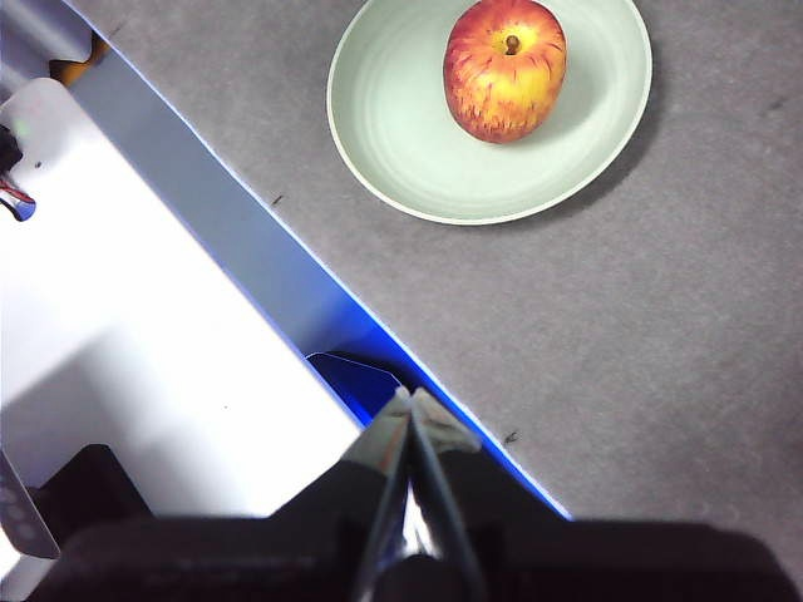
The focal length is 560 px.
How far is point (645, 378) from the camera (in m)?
0.31
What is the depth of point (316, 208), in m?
0.38
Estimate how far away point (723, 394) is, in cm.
30.0
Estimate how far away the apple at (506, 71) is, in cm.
30.3
